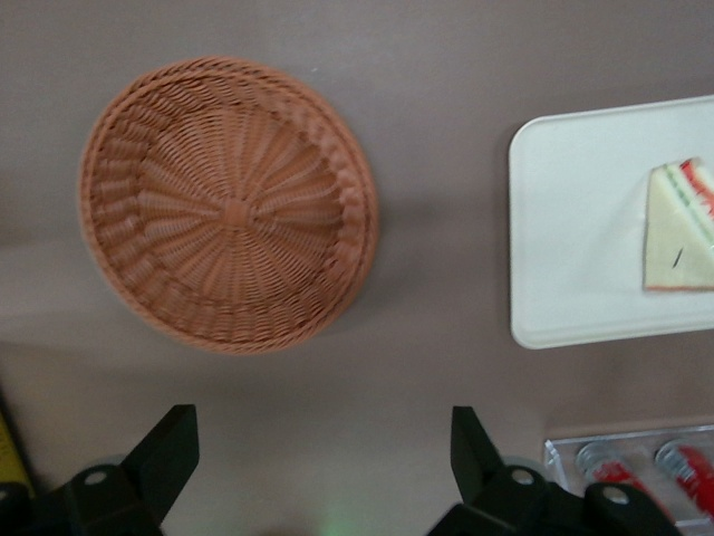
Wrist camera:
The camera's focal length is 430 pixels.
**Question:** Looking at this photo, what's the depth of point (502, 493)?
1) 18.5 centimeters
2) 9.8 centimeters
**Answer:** 2

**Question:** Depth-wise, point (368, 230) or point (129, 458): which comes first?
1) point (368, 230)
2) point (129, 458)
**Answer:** 2

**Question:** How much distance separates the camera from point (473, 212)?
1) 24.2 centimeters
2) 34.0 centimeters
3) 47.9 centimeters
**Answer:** 3

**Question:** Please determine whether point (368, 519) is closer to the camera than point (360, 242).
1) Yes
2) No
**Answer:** 2

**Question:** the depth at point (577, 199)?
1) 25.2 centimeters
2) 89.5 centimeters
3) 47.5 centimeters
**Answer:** 3

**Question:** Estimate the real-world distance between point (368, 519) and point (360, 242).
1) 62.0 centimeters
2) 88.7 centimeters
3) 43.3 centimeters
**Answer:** 3

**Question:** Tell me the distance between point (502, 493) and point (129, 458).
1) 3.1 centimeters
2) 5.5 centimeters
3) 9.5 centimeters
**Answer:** 3

